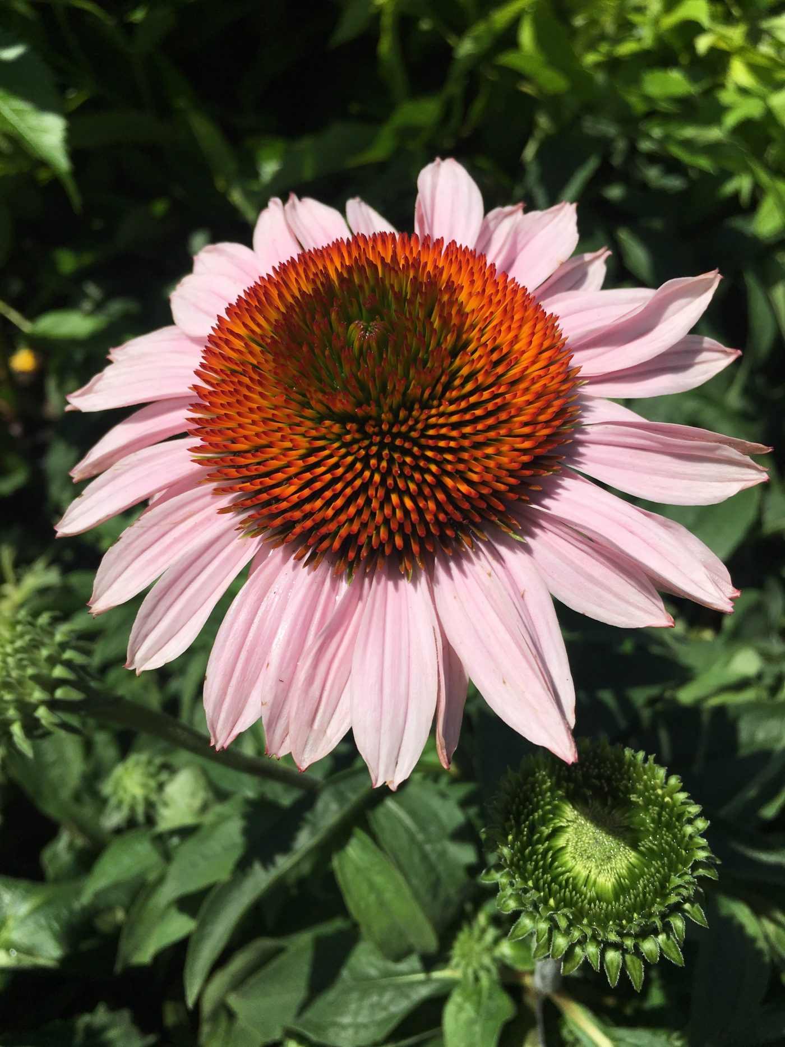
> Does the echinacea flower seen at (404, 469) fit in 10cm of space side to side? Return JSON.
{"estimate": true}
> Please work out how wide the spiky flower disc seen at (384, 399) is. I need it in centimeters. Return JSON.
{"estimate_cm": 3.8}
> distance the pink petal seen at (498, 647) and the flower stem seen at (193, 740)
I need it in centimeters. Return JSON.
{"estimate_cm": 4.9}
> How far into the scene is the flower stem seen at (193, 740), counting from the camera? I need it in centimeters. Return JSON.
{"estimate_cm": 14.3}
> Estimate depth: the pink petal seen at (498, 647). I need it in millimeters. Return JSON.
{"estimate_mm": 115}
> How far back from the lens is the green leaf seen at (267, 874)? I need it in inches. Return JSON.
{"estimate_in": 5.8}
